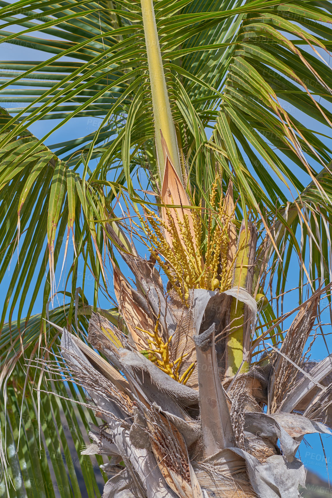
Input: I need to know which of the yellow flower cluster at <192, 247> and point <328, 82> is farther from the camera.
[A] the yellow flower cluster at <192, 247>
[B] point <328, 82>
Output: B
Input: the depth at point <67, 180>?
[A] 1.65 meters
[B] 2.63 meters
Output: B
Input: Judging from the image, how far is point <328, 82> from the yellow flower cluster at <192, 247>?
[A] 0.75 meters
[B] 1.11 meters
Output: B
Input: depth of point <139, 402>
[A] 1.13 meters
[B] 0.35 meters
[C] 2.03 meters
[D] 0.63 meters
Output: C
